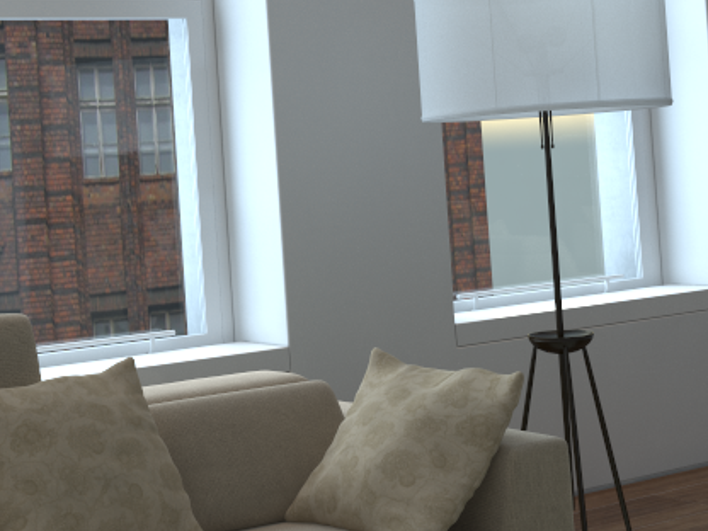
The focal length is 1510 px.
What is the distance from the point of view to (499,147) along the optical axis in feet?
19.3

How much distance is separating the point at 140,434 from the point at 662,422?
9.76 ft

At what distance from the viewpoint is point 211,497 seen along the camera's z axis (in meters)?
3.65

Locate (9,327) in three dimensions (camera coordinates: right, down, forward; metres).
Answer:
(-0.82, 0.15, 3.55)

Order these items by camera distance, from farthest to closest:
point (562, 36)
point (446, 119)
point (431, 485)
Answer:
1. point (446, 119)
2. point (562, 36)
3. point (431, 485)

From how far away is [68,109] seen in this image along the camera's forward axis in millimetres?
4789

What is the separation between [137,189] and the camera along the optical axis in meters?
4.95

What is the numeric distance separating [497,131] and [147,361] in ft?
6.10

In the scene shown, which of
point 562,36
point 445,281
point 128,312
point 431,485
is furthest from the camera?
point 445,281

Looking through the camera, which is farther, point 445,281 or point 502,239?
point 502,239

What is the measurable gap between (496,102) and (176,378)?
1363mm

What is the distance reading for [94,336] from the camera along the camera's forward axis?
486 centimetres

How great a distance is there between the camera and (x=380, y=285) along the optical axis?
5.13 metres

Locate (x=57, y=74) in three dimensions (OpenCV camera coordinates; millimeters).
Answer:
(-953, -612, 4762)

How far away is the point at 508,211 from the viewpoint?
592 cm

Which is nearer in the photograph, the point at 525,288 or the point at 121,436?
the point at 121,436

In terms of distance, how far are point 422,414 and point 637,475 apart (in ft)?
8.10

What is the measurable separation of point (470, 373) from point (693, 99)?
2.89m

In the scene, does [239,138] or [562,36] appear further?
[239,138]

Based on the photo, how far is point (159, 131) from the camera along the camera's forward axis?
499 centimetres

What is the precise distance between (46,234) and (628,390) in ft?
7.66

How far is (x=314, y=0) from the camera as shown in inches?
195

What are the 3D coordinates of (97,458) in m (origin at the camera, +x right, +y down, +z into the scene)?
(-0.57, 0.43, 3.35)
